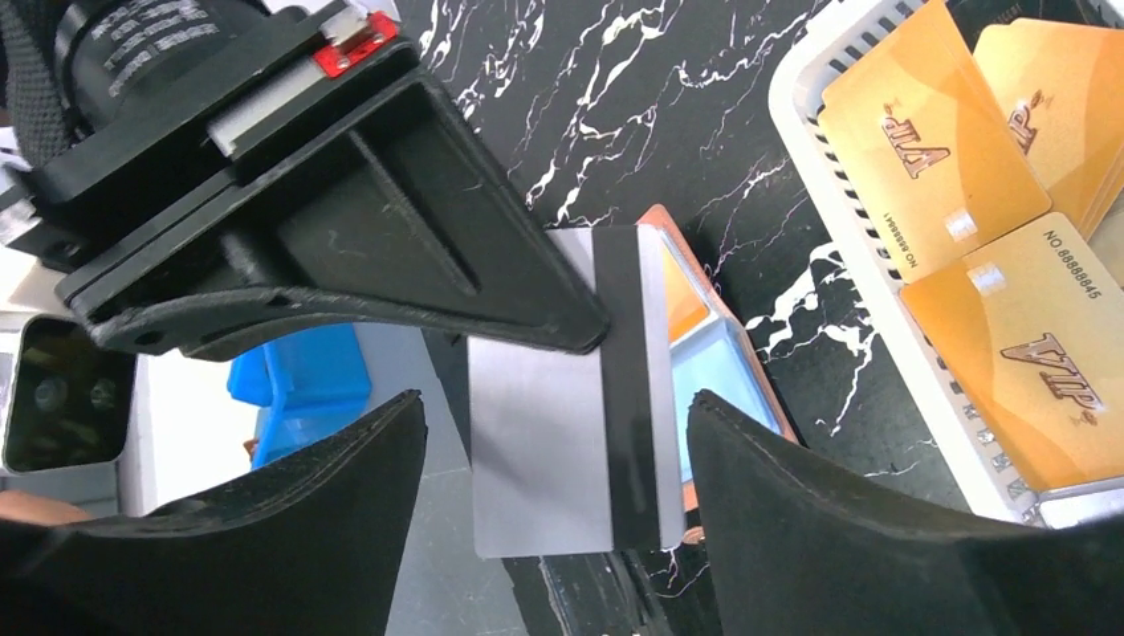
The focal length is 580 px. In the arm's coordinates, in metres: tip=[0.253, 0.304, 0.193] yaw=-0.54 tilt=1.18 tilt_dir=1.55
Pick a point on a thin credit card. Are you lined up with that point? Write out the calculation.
Thin credit card: pixel (1017, 310)
Spot straight below the gripper: (555, 397)
Error right in the image ≈ 0.070 m
Error up in the image ≈ 0.026 m
Image right, in the arm's axes = (cos(yaw), sin(yaw)) = (cos(-0.54), sin(-0.54)) = (0.858, -0.514)
Image up, in the arm's axes = (-sin(yaw), cos(yaw)) = (0.514, 0.858)
Move = error right × image right + error up × image up = 0.070 × (0.858, -0.514) + 0.026 × (0.514, 0.858) = (0.073, -0.014) m
Goal = tip + move = (0.253, 0.304) + (0.073, -0.014) = (0.326, 0.290) m
Length of the move = √(0.073² + (-0.014)²) = 0.074 m
Lined up (within 0.02 m)? 0.074 ≥ 0.02, so no
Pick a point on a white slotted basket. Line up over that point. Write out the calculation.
White slotted basket: pixel (848, 43)
Spot straight below the gripper: (555, 397)
Error right in the image ≈ 0.021 m
Error up in the image ≈ 0.138 m
Image right, in the arm's axes = (cos(yaw), sin(yaw)) = (cos(-0.54), sin(-0.54)) = (0.858, -0.514)
Image up, in the arm's axes = (-sin(yaw), cos(yaw)) = (0.514, 0.858)
Move = error right × image right + error up × image up = 0.021 × (0.858, -0.514) + 0.138 × (0.514, 0.858) = (0.089, 0.108) m
Goal = tip + move = (0.253, 0.304) + (0.089, 0.108) = (0.342, 0.412) m
Length of the move = √(0.089² + 0.108²) = 0.140 m
Lined up before the move (within 0.02 m)? 0.140 ≥ 0.02, so no
